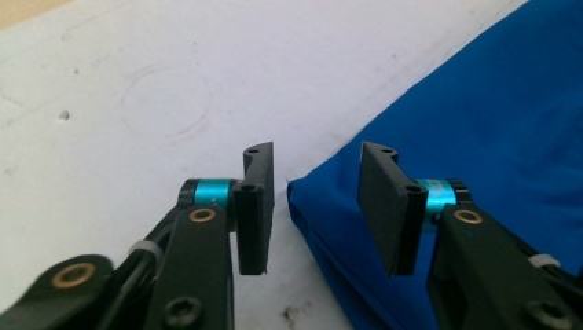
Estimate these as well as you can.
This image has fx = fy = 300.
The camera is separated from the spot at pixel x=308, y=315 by 12cm.
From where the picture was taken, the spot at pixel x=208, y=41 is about 19cm away.
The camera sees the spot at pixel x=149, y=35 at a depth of 19cm.
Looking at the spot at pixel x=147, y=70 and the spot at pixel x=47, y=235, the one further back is the spot at pixel x=147, y=70.
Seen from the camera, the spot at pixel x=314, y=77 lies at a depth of 18cm.
